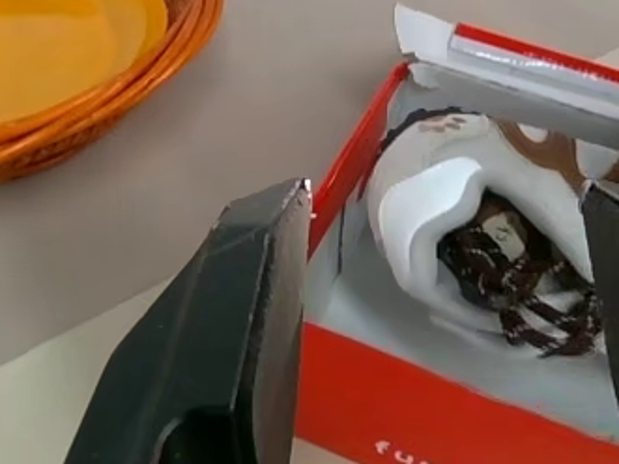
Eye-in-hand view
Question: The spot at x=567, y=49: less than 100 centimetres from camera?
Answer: yes

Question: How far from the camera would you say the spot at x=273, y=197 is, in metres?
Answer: 0.090 metres

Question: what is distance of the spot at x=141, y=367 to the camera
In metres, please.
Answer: 0.067 metres

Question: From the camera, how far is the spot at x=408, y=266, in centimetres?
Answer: 29.1 centimetres

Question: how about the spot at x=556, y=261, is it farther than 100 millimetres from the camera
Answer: yes

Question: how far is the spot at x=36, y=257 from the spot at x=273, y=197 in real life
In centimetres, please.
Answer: 28.7 centimetres

